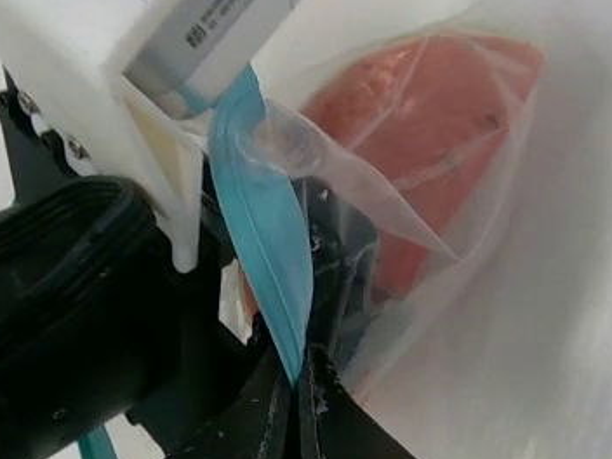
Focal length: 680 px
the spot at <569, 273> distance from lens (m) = 0.232
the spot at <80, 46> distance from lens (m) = 0.094
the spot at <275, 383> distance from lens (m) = 0.116
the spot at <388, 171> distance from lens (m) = 0.221
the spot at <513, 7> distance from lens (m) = 0.257
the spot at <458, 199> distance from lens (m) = 0.232
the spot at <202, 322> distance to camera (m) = 0.155
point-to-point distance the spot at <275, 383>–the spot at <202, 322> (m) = 0.044
